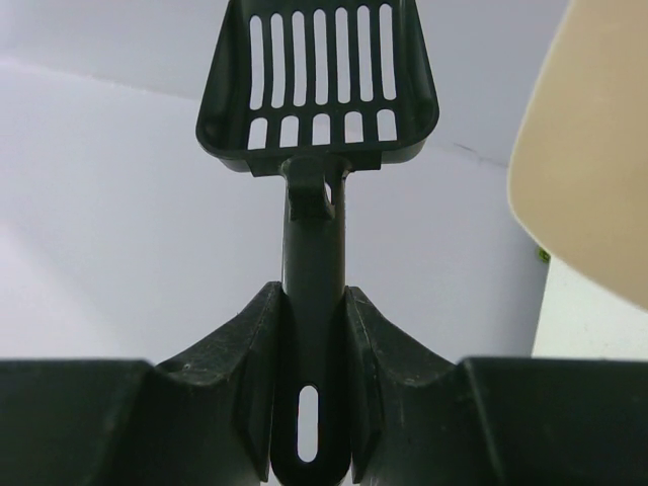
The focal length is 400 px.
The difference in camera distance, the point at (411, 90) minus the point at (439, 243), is -49.8 centimetres.
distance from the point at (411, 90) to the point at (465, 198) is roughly 54.4 centimetres
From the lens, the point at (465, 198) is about 68.6 centimetres away.
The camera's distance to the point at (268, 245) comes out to 65.3 centimetres.
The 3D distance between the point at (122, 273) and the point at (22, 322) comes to 17.0 centimetres.
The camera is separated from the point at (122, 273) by 63.2 centimetres.
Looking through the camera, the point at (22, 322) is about 61.9 centimetres away.
